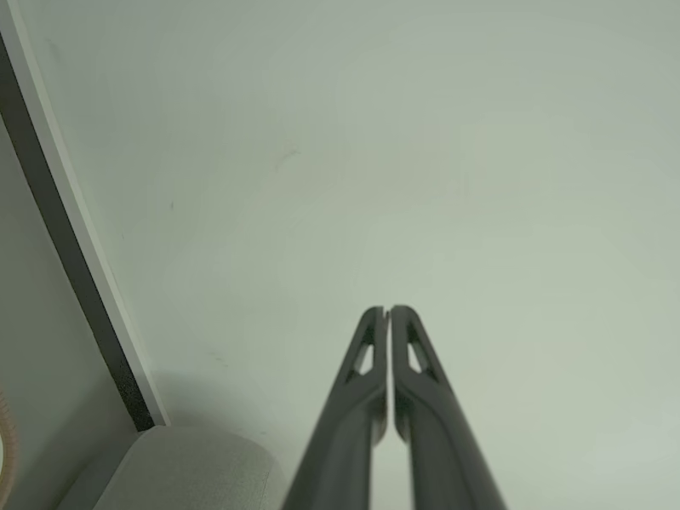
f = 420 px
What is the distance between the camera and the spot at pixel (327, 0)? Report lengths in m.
0.485
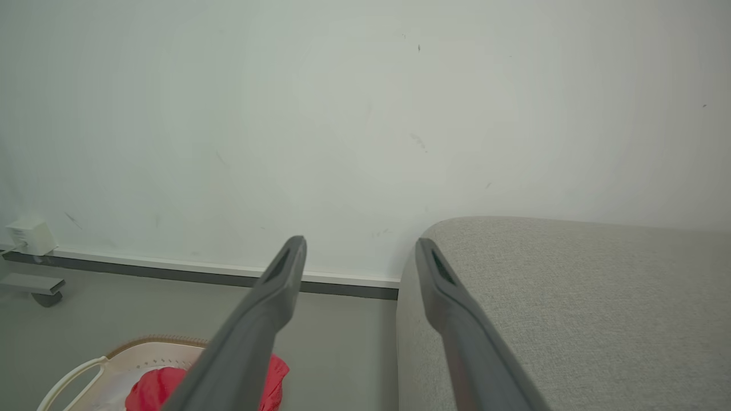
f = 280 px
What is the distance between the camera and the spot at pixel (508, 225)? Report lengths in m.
0.431
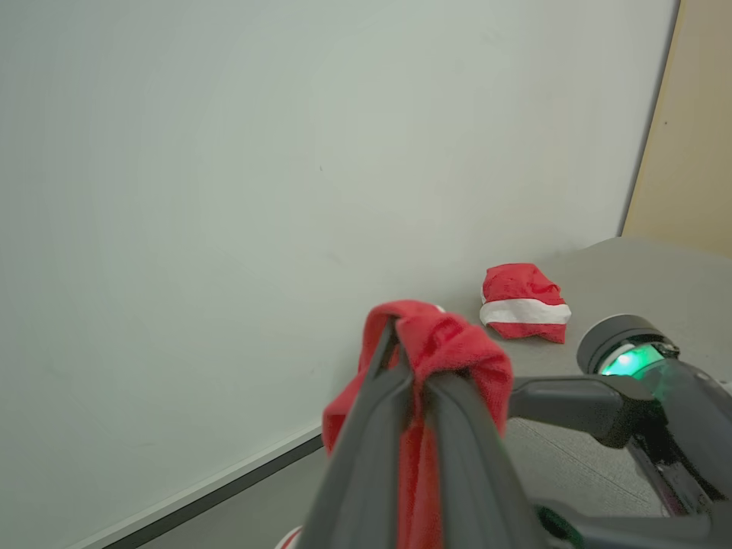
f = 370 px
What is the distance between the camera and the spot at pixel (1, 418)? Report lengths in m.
0.484
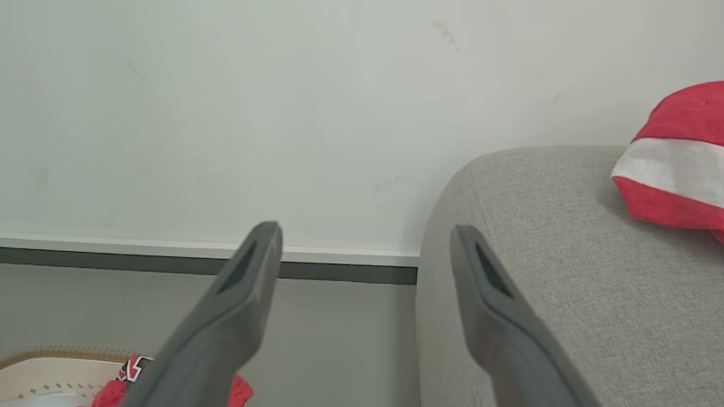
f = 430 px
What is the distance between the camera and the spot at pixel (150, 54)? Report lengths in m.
0.587
